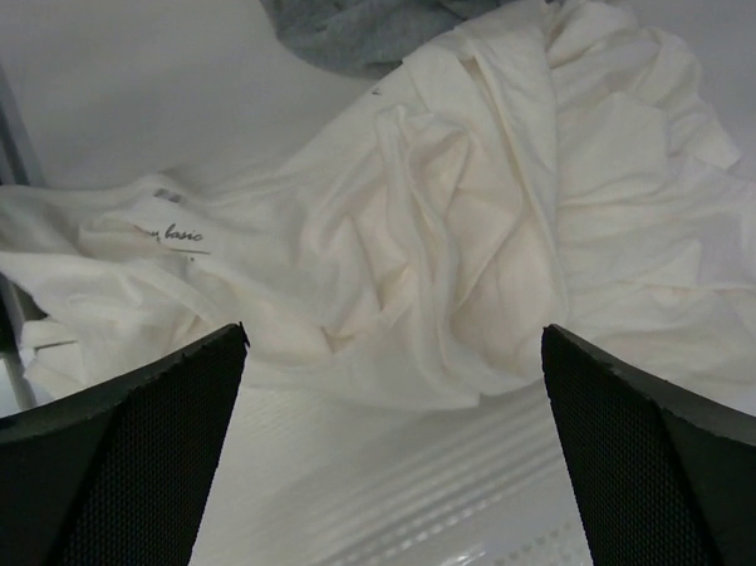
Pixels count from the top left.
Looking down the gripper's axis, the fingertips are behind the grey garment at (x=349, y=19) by 25 cm.
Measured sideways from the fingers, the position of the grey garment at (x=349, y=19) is 3 cm to the left.
